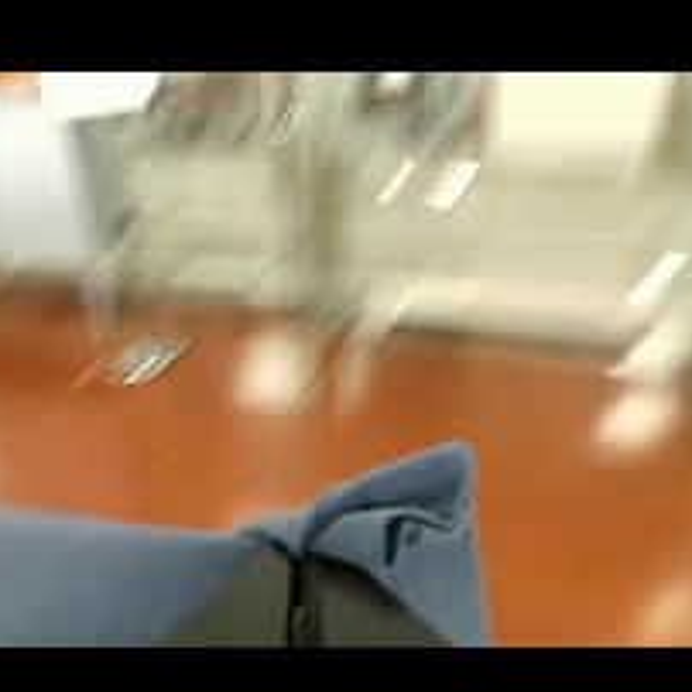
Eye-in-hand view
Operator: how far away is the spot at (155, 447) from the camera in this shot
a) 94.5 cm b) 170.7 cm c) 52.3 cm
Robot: a)
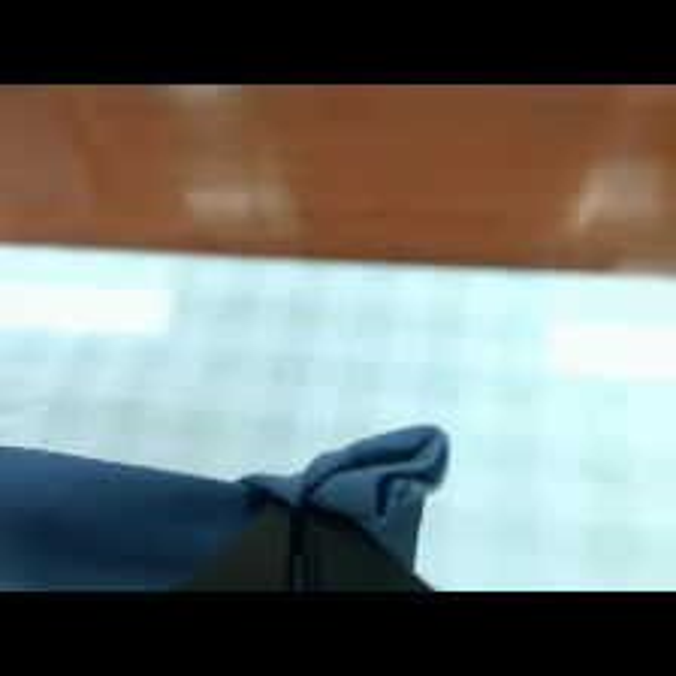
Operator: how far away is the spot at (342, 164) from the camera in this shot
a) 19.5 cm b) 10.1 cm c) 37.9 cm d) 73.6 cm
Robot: d)
